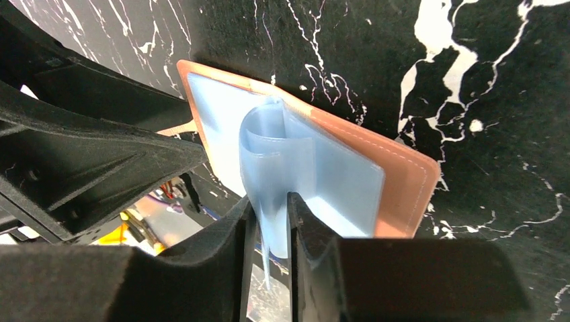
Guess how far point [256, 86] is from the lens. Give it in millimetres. Around 153mm.
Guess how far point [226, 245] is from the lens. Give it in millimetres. Around 87mm.
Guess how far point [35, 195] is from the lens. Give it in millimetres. Around 129mm.
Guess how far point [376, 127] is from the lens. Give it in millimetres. Around 124mm.
